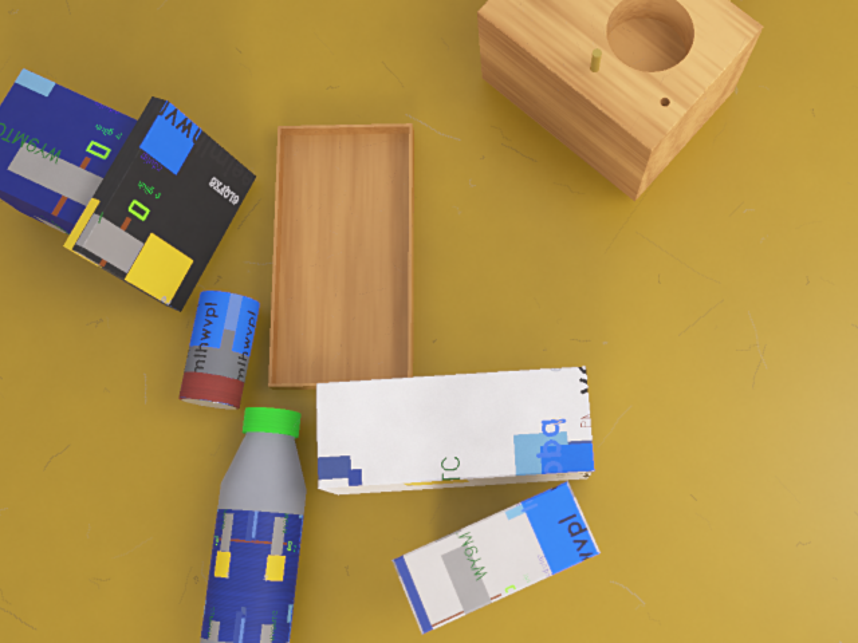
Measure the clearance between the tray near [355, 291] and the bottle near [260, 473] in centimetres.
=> around 1.5 cm
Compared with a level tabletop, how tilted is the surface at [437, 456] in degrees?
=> around 0°
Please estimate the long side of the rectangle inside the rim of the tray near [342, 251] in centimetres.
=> around 15.3 cm
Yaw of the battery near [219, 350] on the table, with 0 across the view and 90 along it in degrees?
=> around 81°
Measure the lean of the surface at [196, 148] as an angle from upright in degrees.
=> around 23°
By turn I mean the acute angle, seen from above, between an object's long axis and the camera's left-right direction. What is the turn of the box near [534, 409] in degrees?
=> around 3°
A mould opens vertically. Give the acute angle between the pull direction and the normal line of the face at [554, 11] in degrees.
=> around 0°
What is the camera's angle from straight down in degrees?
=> around 14°
